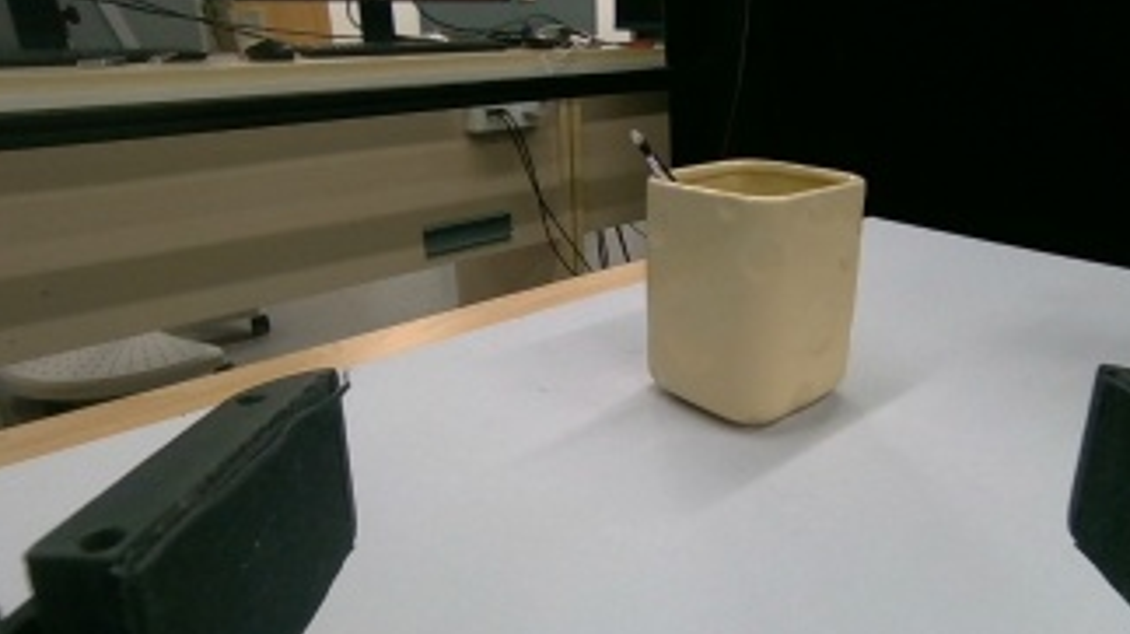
1. Please work out how wide the cup is. Use centimeters. Roughly is fine. Reply in plain English.
About 10 centimetres.
2. Could you estimate how far the cup is from the camera? Use centimeters. Roughly is fine. Reply in plain English.
Approximately 31 centimetres.
